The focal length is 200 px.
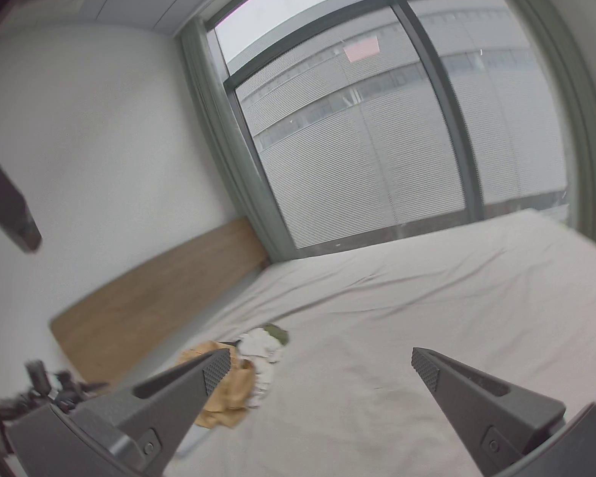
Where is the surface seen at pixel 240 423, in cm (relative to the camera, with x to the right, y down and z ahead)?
(-17.6, 50.1, 40.1)

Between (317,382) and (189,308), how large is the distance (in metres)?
0.898

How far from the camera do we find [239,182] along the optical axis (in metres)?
1.512

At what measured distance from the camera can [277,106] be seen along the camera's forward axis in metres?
1.392

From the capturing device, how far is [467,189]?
95.6 centimetres

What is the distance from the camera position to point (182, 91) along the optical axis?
137.3cm

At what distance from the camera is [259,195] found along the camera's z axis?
1.484m

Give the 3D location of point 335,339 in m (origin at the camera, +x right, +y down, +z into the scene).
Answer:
(0.119, 0.329, 0.585)

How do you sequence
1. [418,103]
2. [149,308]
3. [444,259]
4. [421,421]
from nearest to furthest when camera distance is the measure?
[421,421] → [444,259] → [149,308] → [418,103]

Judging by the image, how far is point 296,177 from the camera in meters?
1.512

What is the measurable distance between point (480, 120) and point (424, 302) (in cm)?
112.7

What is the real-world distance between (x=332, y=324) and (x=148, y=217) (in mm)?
1184

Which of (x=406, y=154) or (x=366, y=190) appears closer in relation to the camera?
(x=406, y=154)

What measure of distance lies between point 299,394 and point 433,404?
1.101 ft

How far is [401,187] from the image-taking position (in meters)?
1.189

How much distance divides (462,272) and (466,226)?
1.669 feet

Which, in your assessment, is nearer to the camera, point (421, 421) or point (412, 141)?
point (421, 421)

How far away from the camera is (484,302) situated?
16.10 inches

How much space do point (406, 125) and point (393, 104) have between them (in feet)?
0.537

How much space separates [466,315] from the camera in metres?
0.409

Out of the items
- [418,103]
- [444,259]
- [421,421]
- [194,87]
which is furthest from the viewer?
[194,87]

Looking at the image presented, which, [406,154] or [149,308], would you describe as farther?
[406,154]

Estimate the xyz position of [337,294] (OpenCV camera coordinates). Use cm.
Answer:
(17.3, 24.8, 83.8)
